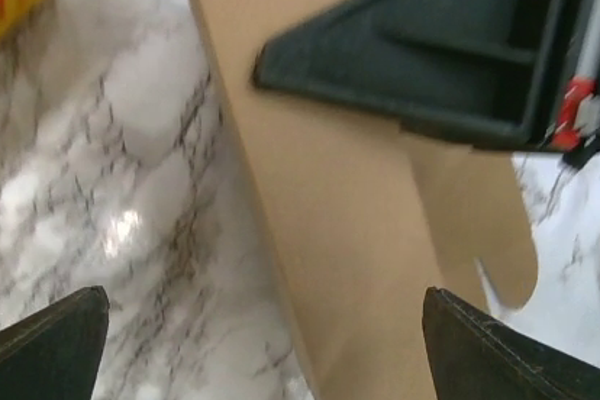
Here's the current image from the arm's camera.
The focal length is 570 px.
Distance from the claw tips to the cardboard at pixel column 364, row 203 is estimated at 48 millimeters.
